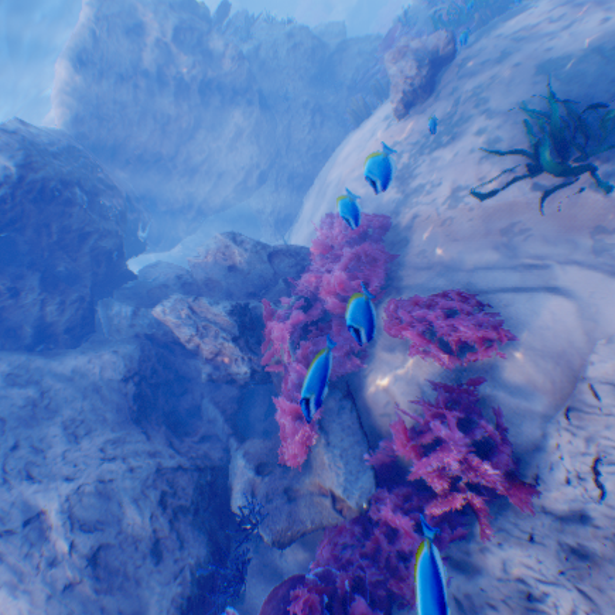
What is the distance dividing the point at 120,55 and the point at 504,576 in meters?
14.8

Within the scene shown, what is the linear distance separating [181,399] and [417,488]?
5081 millimetres

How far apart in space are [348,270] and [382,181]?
2.20m

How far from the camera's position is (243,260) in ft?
31.2

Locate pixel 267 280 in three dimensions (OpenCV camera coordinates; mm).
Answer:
(-866, -584, 9557)

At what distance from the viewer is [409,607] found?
477 centimetres

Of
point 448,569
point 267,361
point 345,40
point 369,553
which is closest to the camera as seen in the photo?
point 448,569

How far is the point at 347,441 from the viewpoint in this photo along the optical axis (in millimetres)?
6026

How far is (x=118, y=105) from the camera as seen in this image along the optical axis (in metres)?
12.7

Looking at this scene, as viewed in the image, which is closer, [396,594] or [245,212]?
[396,594]

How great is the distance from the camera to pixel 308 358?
22.0 feet

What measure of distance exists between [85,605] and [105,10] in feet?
47.2

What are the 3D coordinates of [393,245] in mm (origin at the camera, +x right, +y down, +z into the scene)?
(1386, -1029, 7485)

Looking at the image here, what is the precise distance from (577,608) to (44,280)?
31.9ft

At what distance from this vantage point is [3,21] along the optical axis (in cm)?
1501

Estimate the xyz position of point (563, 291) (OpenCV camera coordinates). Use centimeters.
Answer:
(287, -19, 534)

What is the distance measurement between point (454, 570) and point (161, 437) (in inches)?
194

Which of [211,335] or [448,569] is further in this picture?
[211,335]

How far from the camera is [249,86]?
1444 centimetres

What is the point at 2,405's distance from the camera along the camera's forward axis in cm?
722

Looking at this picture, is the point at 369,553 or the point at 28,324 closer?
the point at 369,553

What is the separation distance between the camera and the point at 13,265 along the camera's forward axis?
29.0 feet

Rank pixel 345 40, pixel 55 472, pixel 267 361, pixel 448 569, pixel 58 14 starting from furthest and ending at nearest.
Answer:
1. pixel 58 14
2. pixel 345 40
3. pixel 267 361
4. pixel 55 472
5. pixel 448 569
